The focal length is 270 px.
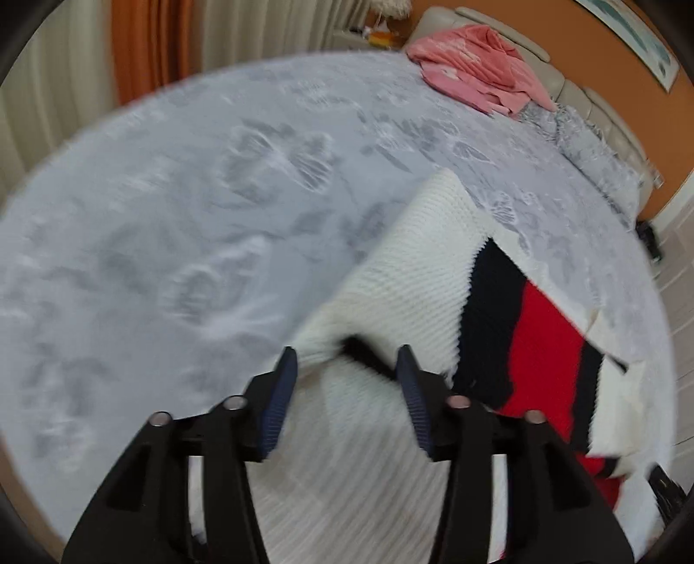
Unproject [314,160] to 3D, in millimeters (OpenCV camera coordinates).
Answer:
(-32, -124, 252)

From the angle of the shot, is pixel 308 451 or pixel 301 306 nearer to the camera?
pixel 308 451

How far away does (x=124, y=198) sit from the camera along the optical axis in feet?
0.572

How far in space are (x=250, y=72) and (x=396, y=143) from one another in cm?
34.7

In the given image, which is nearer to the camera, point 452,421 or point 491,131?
point 452,421

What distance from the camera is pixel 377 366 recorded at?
0.153 m

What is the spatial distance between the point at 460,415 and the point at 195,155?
0.295m

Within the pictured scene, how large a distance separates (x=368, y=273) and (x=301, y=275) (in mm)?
49

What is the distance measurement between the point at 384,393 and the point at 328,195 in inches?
6.65

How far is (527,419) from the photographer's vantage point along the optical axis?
2.42 inches

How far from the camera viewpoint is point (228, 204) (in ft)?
0.648

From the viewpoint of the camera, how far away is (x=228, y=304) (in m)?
0.158

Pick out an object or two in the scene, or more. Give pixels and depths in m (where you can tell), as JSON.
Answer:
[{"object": "beige headboard", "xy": [577, 91]}, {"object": "grey butterfly bedspread", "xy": [173, 208], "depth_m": 0.182}, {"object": "white knit sweater", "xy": [403, 277], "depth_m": 0.162}]

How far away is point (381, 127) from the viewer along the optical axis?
1.099ft

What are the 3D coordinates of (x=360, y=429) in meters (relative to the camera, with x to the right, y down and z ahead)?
(0.008, 0.083, 0.134)

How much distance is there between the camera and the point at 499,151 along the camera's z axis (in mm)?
452

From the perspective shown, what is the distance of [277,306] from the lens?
0.166 meters

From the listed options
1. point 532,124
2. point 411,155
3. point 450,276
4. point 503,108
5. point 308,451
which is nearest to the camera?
point 308,451
